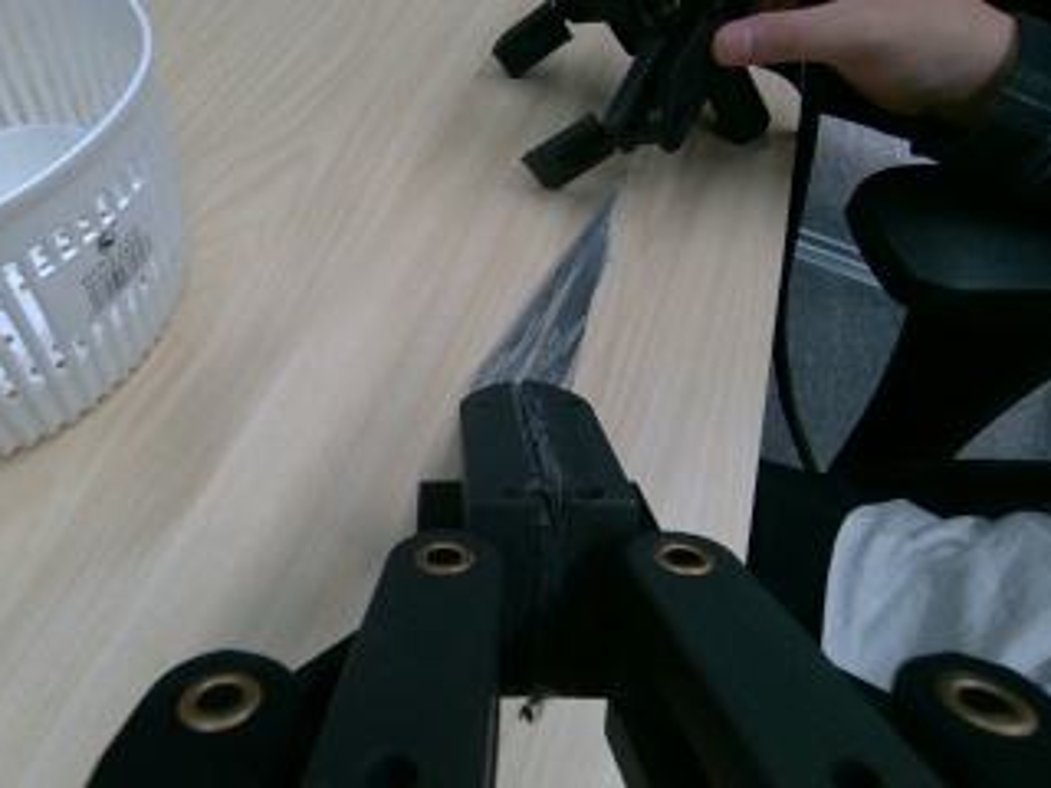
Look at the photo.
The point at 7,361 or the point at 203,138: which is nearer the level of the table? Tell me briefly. The one that's lower is the point at 203,138.
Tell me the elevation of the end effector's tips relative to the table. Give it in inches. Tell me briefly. The fingertips are 5.4 inches off the table.
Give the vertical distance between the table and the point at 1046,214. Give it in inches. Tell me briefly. The point at 1046,214 is 1.5 inches above the table.
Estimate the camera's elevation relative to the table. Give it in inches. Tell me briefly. The camera is 9.1 inches above the table.
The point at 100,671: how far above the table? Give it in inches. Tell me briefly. The point at 100,671 is 0.0 inches above the table.
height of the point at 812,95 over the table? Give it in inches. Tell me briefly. Measured up from the table, the point at 812,95 is at 1.0 inches.
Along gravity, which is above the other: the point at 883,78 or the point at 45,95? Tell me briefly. Of the point at 883,78 and the point at 45,95, the point at 883,78 is higher.
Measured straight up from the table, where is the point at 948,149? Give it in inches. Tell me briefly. The point at 948,149 is 2.0 inches above the table.
